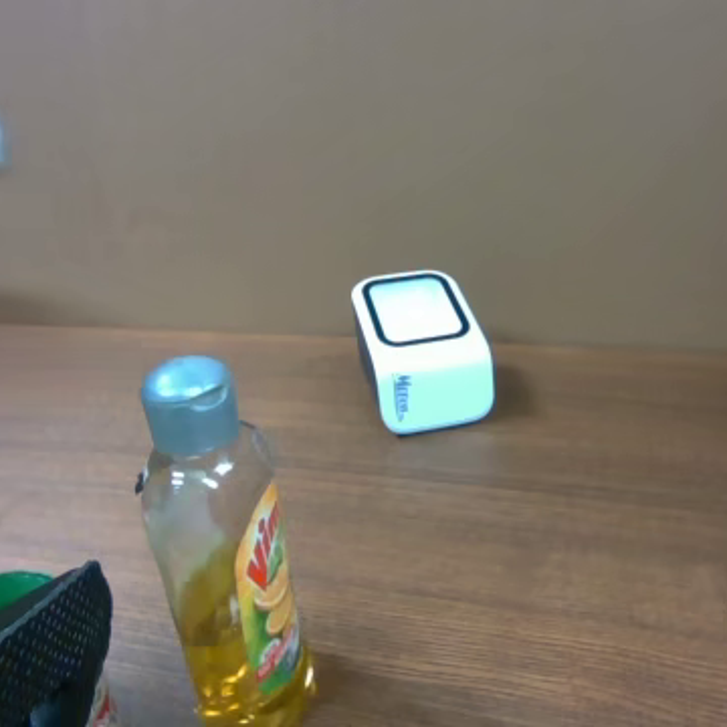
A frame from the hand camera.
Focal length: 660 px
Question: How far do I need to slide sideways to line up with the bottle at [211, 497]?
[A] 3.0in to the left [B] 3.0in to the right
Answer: A

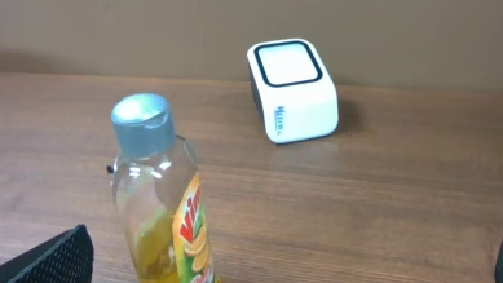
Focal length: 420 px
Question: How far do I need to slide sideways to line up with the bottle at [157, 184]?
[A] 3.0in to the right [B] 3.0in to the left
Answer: B

